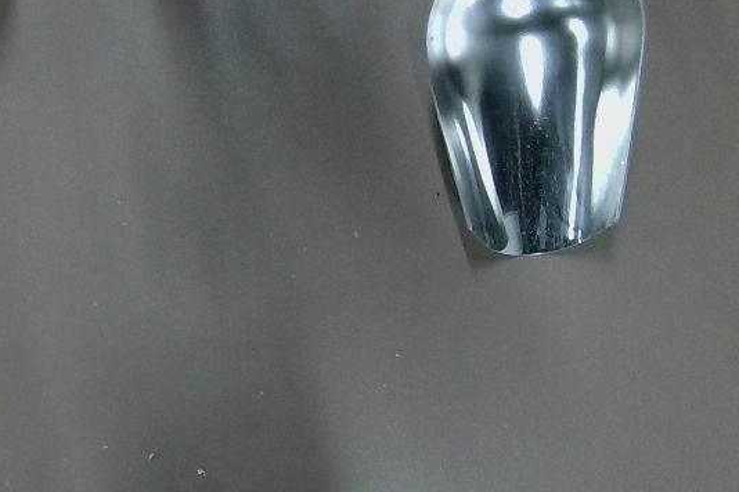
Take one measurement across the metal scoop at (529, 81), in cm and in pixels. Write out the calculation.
Real size: about 9.1 cm
Opposite edges: (431, 69), (636, 94)
Size in the image = sqrt((636 - 431)^2 + (94 - 69)^2) = 207 px
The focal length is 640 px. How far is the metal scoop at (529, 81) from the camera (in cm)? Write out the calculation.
Depth = focal length * real size / size in the image = 640 * 9.1 / 207 = 28.1 cm
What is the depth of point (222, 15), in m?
0.339
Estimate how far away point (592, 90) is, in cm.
28.7
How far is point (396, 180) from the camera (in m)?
0.323
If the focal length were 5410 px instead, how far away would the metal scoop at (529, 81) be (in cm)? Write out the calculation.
Depth = focal length * real size / size in the image = 5410 * 9.1 / 207 = 237.8 cm
